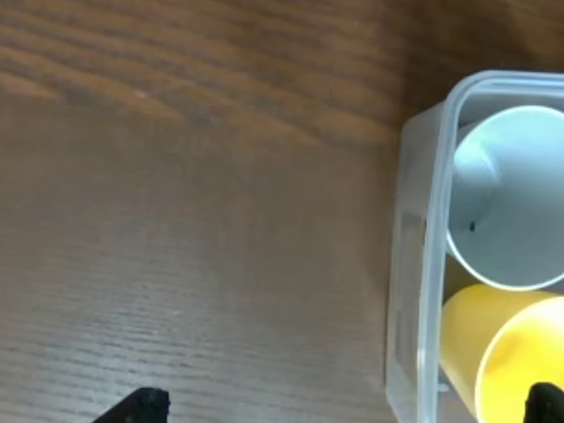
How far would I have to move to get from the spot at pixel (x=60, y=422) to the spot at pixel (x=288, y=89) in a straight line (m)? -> Approx. 0.209 metres.
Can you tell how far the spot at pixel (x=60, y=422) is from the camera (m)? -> Approx. 0.322 metres.
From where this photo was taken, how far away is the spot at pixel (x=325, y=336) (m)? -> Approx. 0.333 metres.
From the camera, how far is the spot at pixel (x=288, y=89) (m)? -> Approx. 0.320 metres.
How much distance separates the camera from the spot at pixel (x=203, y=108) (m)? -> Approx. 0.316 metres.
